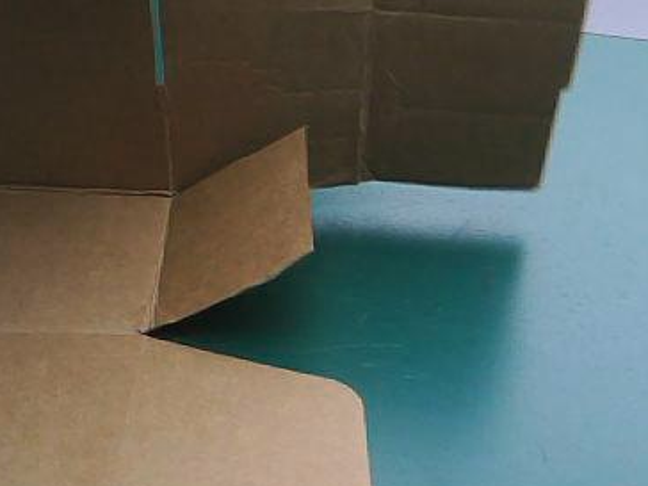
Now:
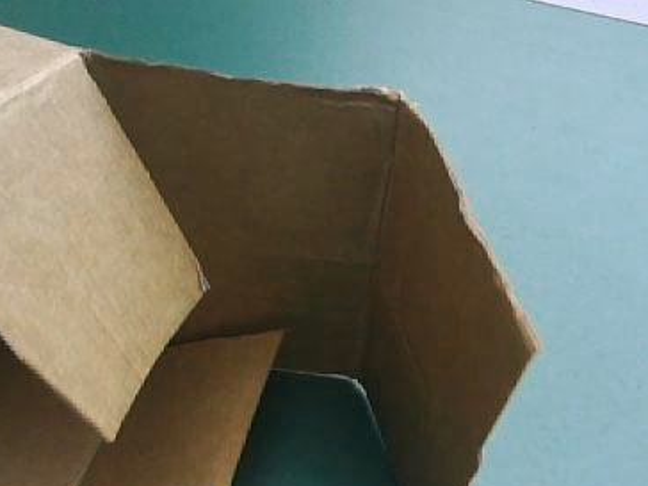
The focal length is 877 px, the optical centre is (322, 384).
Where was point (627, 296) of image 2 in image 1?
[625, 203]
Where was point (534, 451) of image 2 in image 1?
[558, 309]
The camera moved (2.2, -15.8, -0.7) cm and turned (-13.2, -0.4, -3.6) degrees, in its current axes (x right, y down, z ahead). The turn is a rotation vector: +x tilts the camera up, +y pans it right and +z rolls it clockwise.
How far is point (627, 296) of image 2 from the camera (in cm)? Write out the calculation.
Match in image 1: (625, 203)
Lens distortion: small
Without the rotation = (625, 203) rotated by (13.2, 0.4, 3.6) degrees = (674, -1)
Parallax in y = -1 - 296 = -297 px
Pixels from centre = -1 - 384 = -385 px
Depth = (focal length · move down - pixels from centre · move ahead) / parallax = (877 · (-15.8) - (-385) · (-0.7)) / (-297) = (-13856.6 - 269.5) / (-297) = -14126.1 / (-297) = 47.6 cm
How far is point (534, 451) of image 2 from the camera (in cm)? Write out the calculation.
Match in image 1: (558, 309)
Lens distortion: small
Without the rotation = (558, 309) rotated by (13.2, 0.4, 3.6) degrees = (587, 114)
Parallax in y = 114 - 451 = -337 px
Pixels from centre = 114 - 384 = -270 px
Depth = (focal length · move down - pixels from centre · move ahead) / parallax = (877 · (-15.8) - (-270) · (-0.7)) / (-337) = (-13856.6 - 189) / (-337) = -14045.6 / (-337) = 41.7 cm
